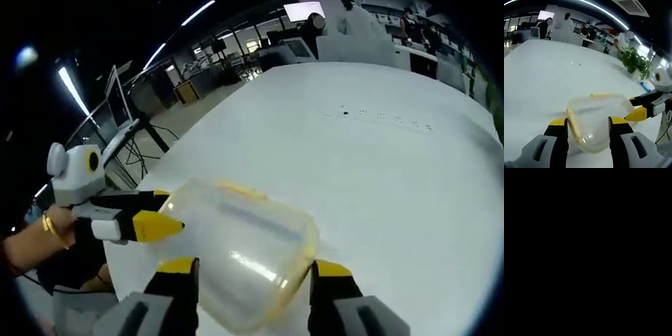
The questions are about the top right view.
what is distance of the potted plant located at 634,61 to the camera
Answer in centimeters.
I'd say 58.0 centimeters.

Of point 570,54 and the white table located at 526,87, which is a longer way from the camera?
Point 570,54 is the more distant one.

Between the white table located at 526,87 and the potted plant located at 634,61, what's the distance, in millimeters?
Around 785 millimeters.

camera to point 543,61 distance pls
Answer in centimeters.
Depth: 31.6 centimeters.

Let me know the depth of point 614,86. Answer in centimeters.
I'd estimate 38.5 centimeters.

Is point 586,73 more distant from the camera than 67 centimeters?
No

